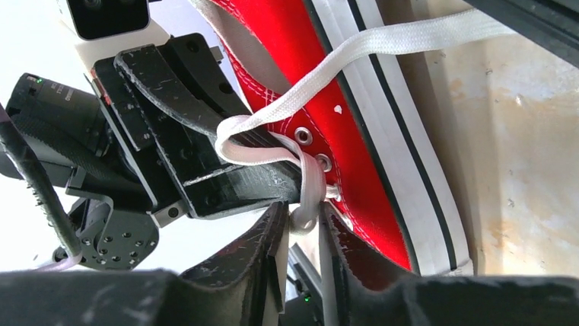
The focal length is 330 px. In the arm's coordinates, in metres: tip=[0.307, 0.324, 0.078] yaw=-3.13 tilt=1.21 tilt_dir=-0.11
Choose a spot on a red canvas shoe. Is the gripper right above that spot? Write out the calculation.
Red canvas shoe: pixel (282, 17)
Where the gripper would land: (335, 196)
Error right in the image ≈ -0.033 m
Error up in the image ≈ 0.071 m
Image right, in the arm's axes = (cos(yaw), sin(yaw)) = (cos(-3.13), sin(-3.13)) = (-1.000, -0.012)
Image up, in the arm's axes = (-sin(yaw), cos(yaw)) = (0.012, -1.000)
Move = error right · image right + error up · image up = -0.033 · (-1.000, -0.012) + 0.071 · (0.012, -1.000) = (0.034, -0.071) m
Target = tip + move = (0.307, 0.324) + (0.034, -0.071) = (0.341, 0.253) m
Length of the move = √(0.034² + (-0.071)²) = 0.079 m
Lined up (within 0.02 m)? 0.079 ≥ 0.02, so no
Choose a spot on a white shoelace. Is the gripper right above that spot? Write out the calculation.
White shoelace: pixel (456, 29)
Where the gripper would land: (335, 196)
Error right in the image ≈ 0.000 m
Error up in the image ≈ 0.072 m
Image right, in the arm's axes = (cos(yaw), sin(yaw)) = (cos(-3.13), sin(-3.13)) = (-1.000, -0.012)
Image up, in the arm's axes = (-sin(yaw), cos(yaw)) = (0.012, -1.000)
Move = error right · image right + error up · image up = 0.000 · (-1.000, -0.012) + 0.072 · (0.012, -1.000) = (0.001, -0.072) m
Target = tip + move = (0.307, 0.324) + (0.001, -0.072) = (0.308, 0.252) m
Length of the move = √(0.001² + (-0.072)²) = 0.072 m
Lined up (within 0.02 m)? 0.072 ≥ 0.02, so no
